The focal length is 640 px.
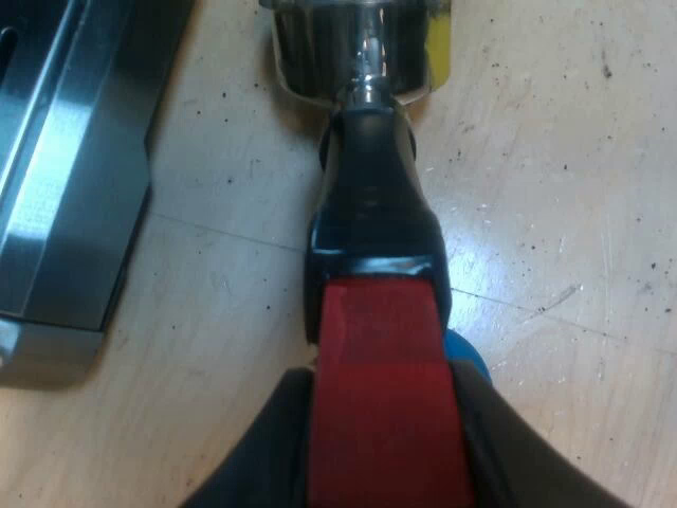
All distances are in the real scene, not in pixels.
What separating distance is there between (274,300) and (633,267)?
0.129 meters

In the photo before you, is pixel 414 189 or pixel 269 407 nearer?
pixel 269 407

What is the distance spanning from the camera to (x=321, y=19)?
179mm

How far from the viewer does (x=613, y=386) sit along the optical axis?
0.744ft

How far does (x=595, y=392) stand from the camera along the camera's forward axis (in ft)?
0.743

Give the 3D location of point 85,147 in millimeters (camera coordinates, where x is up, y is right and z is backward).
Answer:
(36, -77, -191)

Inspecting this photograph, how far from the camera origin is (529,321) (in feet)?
0.754

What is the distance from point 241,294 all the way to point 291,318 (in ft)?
0.066

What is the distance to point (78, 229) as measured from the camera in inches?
7.61

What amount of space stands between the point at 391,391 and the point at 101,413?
16.3 cm

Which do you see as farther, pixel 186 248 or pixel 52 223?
pixel 186 248

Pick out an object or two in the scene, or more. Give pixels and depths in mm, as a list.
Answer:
- dark handle (370, 201): 133 mm

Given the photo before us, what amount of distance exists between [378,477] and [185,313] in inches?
6.27

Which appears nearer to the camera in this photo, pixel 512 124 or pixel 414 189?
pixel 414 189

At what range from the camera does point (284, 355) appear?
0.752ft

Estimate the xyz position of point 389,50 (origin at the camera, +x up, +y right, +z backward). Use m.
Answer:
(0.062, 0.012, -0.180)

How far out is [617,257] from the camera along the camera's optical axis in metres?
0.232

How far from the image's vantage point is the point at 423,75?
0.192m
